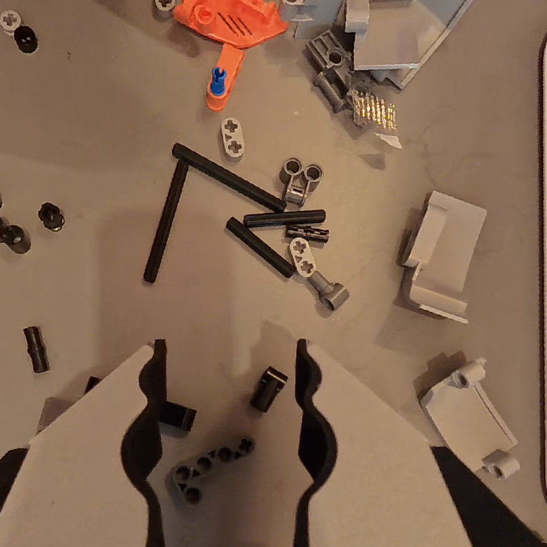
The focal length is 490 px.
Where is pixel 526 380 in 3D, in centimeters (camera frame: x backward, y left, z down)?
(-19.9, -10.0, 4.5)

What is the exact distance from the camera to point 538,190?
0.738 feet

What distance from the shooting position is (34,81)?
7.78 inches

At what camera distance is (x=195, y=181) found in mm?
198

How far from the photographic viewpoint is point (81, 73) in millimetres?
202

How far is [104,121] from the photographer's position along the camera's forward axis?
0.650 feet

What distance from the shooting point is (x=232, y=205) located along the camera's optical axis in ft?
0.650

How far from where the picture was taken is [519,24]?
245 mm

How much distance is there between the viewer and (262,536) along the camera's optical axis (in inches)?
6.37

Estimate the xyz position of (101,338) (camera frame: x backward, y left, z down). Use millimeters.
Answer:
(-173, 63, 24)

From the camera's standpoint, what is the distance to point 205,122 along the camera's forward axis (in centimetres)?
20.6
